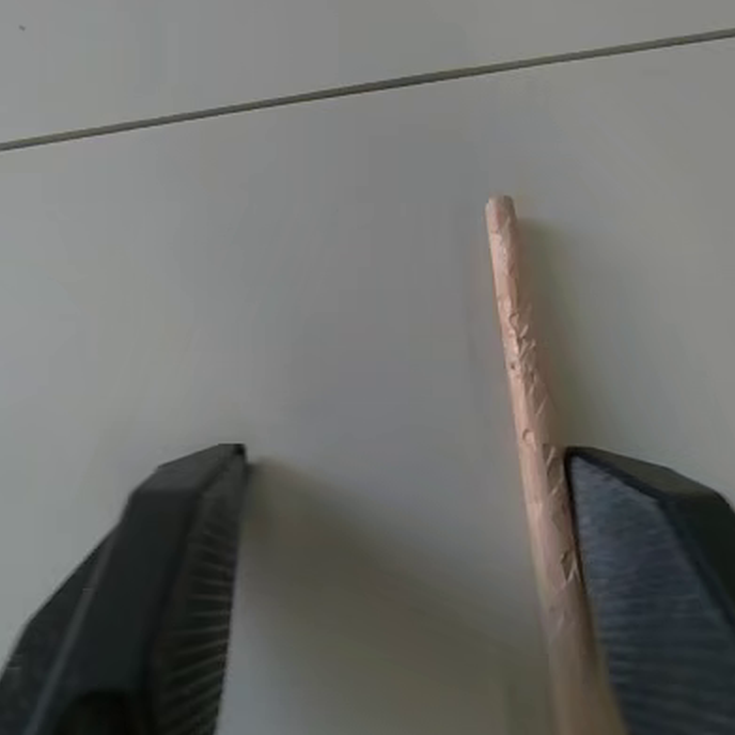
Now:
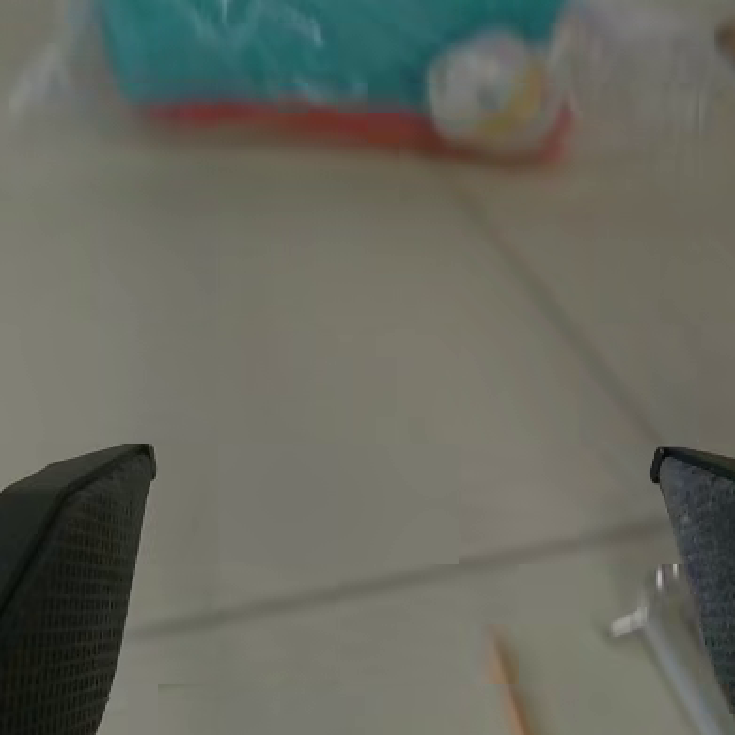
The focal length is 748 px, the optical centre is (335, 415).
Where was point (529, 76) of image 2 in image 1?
out of view
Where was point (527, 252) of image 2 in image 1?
out of view
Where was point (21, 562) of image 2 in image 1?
on the gripper
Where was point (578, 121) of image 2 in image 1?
out of view
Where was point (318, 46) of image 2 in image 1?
out of view
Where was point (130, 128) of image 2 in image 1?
out of view
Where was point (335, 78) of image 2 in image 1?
out of view
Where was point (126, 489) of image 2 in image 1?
on the gripper
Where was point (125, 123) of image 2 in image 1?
out of view
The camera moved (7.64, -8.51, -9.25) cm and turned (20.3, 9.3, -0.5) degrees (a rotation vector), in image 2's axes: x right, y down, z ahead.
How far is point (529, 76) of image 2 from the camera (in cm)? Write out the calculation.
Same point in image 1: out of view, so can't triangulate
Depth by eye ≈ 37.9 cm
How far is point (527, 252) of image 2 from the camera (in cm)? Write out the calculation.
Same point in image 1: out of view, so can't triangulate
Depth by eye ≈ 39.0 cm
